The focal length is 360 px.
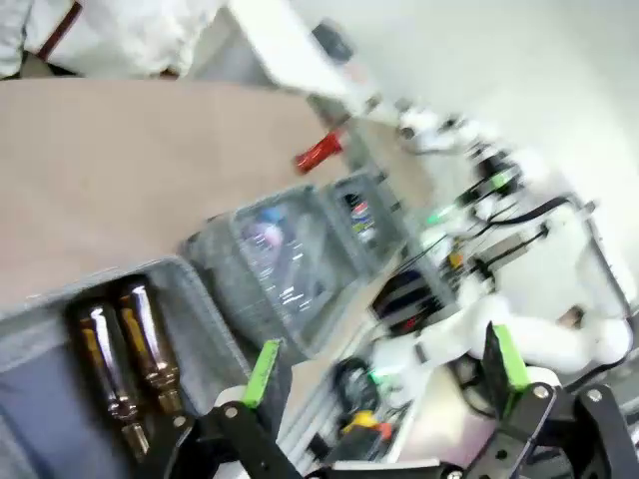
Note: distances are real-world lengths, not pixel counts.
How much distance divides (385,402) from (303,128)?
2.605ft

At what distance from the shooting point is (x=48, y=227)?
322mm

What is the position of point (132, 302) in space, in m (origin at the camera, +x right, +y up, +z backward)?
(-0.189, -0.058, -0.328)

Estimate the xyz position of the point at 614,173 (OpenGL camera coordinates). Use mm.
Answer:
(2477, 606, -2281)

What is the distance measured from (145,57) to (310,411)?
776 millimetres

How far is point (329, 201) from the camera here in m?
0.713

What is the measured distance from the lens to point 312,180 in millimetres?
866

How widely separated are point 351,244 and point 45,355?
56.4cm

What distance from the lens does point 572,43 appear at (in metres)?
2.127

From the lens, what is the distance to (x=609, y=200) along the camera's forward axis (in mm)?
2375

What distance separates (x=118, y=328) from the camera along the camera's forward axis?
0.300m

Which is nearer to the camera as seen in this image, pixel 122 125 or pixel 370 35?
pixel 122 125

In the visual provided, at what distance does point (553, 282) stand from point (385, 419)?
118.43 inches

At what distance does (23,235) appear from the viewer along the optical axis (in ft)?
0.957

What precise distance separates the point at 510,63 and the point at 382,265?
8.838 feet

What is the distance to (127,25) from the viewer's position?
0.463 meters

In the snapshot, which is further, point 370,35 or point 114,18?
point 370,35

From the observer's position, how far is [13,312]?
0.641 ft

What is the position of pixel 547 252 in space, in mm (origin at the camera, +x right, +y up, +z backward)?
(2172, -75, -2990)

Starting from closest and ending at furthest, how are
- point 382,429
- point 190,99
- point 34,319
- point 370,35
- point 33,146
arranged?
1. point 34,319
2. point 33,146
3. point 190,99
4. point 382,429
5. point 370,35

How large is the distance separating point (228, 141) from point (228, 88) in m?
0.178

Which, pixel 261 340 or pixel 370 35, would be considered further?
pixel 370 35

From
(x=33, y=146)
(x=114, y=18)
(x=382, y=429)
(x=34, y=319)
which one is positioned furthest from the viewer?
(x=382, y=429)
